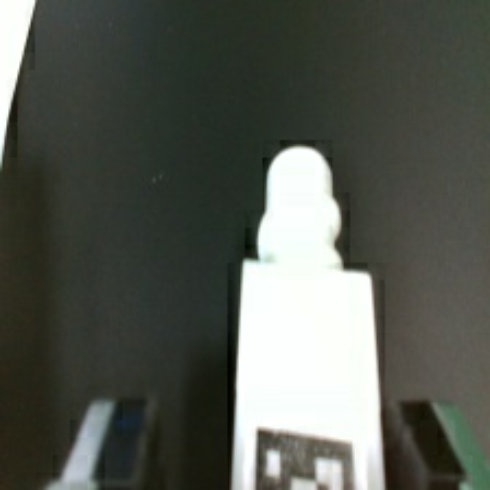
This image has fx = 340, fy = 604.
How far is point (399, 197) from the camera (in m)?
0.124
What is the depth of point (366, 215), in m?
0.122
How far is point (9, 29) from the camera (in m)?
0.145
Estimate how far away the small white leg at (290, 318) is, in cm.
7.5
